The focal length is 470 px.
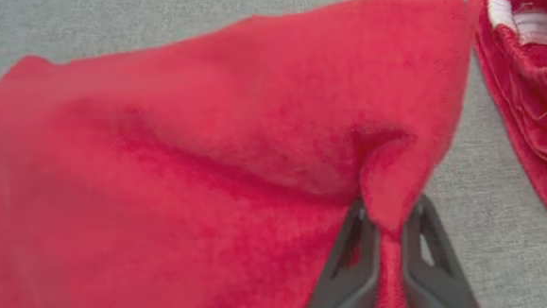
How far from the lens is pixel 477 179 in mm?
186

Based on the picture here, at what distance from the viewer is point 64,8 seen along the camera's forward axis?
0.912 feet

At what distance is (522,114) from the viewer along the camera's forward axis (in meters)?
0.190

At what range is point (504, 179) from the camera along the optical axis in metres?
0.185

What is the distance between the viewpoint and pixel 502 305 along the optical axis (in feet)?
0.521

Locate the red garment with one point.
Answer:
(127, 145)

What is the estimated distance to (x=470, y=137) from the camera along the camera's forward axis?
0.197 m
